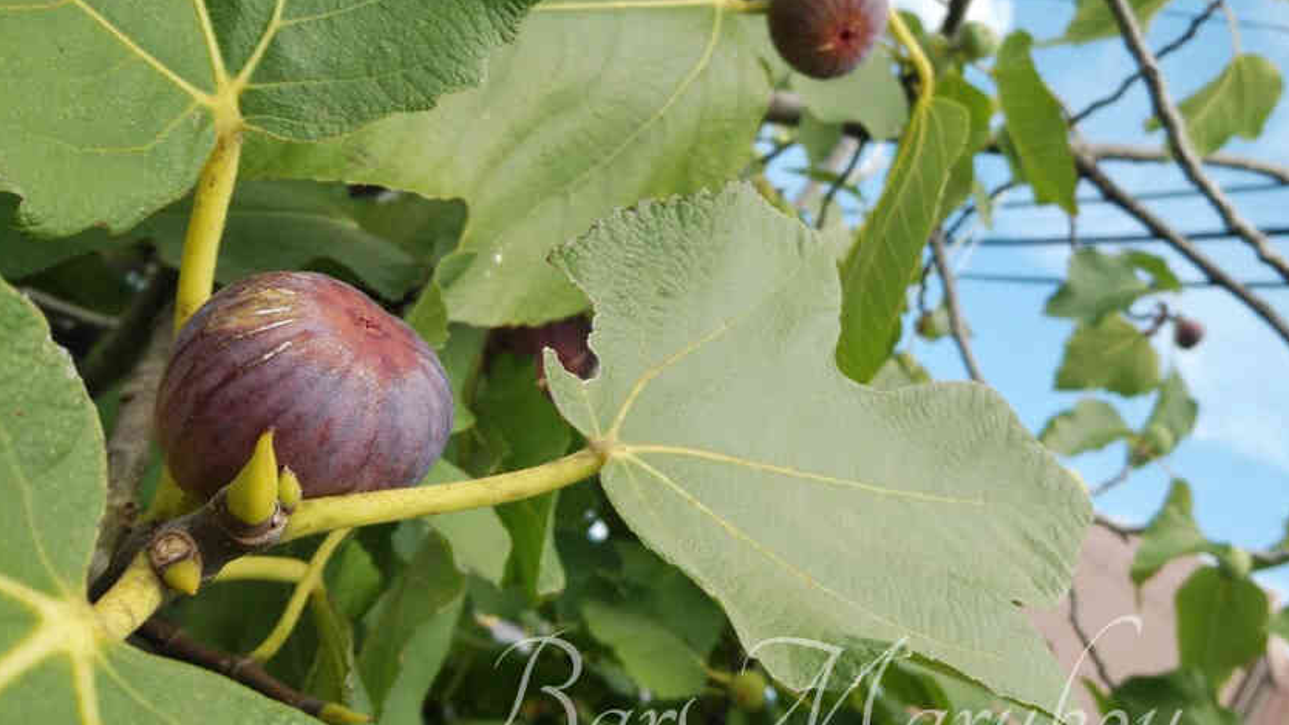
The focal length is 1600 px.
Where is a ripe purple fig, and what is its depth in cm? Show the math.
Pixel: (303, 387)
Opposite edges: (163, 379), (447, 401)
Size in pixels = √((447 - 163)² + (401 - 379)²) = 285 px
Physical size ≈ 5.1 cm
Depth = focal length × physical size / size in pixels = 1600 × 5.1 / 285 = 28.6 cm
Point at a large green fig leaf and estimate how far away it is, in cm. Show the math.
Pixel: (807, 458)
Opposite edges: (574, 246), (1059, 684)
Size in pixels = √((1059 - 574)² + (684 - 246)²) = 654 px
Physical size ≈ 13.1 cm
Depth = focal length × physical size / size in pixels = 1600 × 13.1 / 654 = 32.0 cm
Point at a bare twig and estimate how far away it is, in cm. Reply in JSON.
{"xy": [1238, 221], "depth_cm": 80.1}
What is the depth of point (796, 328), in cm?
33.9
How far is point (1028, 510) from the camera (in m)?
0.328
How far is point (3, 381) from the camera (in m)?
0.250
